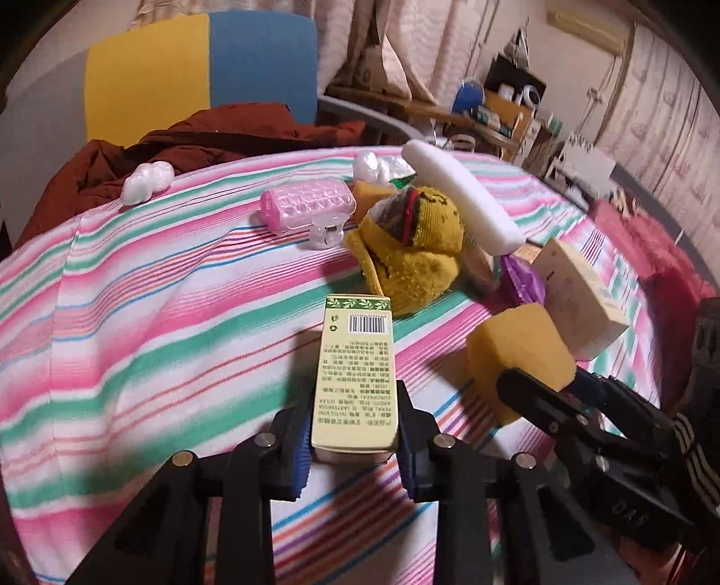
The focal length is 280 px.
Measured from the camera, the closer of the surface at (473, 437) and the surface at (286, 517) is the surface at (286, 517).
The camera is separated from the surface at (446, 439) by 7.7 centimetres.
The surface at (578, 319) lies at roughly 16.1 centimetres from the camera.
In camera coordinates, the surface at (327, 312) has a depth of 12.1 centimetres.
